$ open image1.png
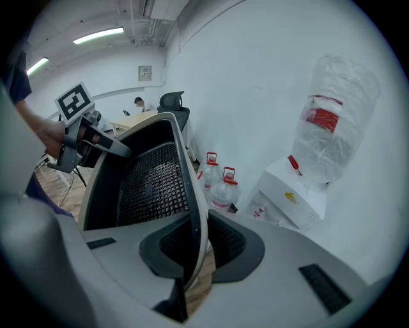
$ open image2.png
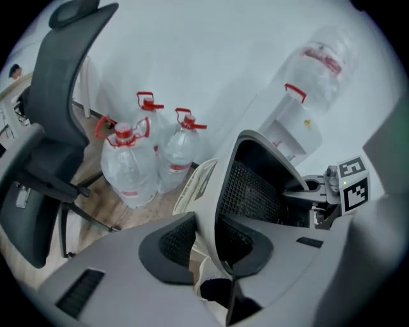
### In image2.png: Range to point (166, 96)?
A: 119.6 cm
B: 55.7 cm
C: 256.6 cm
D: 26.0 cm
B

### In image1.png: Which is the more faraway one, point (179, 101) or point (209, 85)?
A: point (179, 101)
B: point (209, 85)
B

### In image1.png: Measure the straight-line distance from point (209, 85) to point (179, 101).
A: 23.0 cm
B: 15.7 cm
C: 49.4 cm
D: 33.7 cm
C

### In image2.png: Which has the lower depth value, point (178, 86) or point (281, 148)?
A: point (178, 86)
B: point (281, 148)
B

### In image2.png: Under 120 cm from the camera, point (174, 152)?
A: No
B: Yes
B

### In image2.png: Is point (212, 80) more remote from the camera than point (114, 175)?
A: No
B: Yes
B

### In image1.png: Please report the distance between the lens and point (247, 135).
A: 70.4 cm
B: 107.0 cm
A

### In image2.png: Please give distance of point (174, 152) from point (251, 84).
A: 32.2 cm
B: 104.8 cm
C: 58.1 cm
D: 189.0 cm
C

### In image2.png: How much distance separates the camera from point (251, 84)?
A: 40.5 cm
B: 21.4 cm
A

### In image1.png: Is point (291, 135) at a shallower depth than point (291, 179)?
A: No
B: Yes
A

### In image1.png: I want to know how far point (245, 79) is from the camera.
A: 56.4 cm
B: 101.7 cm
A

